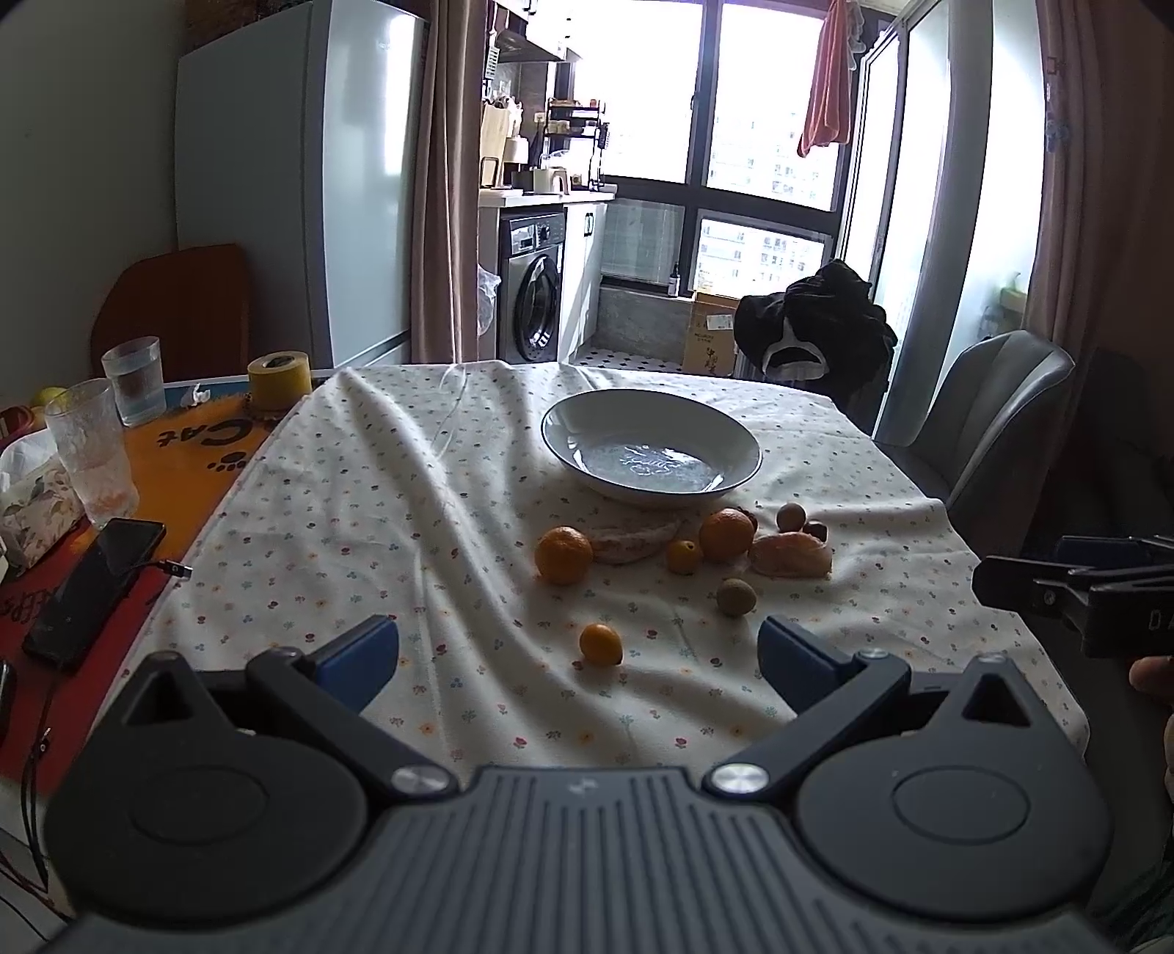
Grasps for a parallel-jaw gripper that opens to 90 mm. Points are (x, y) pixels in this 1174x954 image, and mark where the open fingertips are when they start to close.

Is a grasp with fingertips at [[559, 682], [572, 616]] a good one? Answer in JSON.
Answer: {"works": false, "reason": "slips"}

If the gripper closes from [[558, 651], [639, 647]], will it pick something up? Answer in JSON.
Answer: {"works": true}

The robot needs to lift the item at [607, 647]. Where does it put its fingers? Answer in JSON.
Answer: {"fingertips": [[558, 648], [643, 658]]}

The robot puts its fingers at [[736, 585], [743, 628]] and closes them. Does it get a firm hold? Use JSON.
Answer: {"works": true}

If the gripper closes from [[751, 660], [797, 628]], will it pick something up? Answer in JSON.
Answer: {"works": false, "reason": "misses"}

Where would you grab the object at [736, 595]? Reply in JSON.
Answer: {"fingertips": [[699, 601], [767, 606]]}

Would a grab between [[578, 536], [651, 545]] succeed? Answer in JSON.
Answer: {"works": false, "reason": "misses"}

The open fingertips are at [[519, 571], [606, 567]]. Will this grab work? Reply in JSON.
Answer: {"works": true}

